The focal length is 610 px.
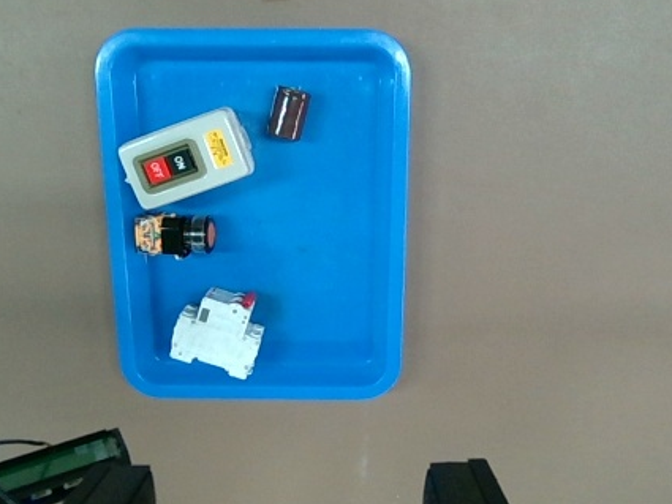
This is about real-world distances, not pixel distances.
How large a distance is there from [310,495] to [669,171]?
18.78 inches

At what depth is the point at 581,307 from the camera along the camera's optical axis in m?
0.594

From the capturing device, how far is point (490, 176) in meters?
0.562

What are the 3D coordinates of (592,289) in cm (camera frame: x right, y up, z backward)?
(24.6, -3.7, -59.0)

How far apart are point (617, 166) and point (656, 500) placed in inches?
14.35

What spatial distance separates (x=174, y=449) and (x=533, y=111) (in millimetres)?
483

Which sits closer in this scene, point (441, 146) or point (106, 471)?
point (106, 471)

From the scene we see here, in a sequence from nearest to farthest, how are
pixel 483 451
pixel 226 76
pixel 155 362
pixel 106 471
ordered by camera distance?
pixel 106 471
pixel 226 76
pixel 155 362
pixel 483 451

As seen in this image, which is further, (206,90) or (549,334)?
(549,334)

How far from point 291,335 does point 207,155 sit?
0.646ft

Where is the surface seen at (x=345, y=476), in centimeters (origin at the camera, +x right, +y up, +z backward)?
(1.0, -23.6, -63.8)

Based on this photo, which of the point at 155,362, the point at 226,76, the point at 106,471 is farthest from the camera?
the point at 155,362

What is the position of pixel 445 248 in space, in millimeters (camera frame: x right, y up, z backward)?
(102, 3, -579)

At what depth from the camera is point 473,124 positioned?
0.551 metres

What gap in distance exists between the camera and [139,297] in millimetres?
567

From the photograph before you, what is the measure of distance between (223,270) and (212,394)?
0.118 m

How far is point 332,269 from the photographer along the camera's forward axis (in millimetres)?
581

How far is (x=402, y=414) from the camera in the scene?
621 mm

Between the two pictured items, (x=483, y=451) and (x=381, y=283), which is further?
(x=483, y=451)

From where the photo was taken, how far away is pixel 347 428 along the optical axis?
624 millimetres

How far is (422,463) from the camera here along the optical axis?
635 mm

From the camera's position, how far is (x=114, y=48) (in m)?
0.504

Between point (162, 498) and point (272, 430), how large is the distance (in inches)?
5.72
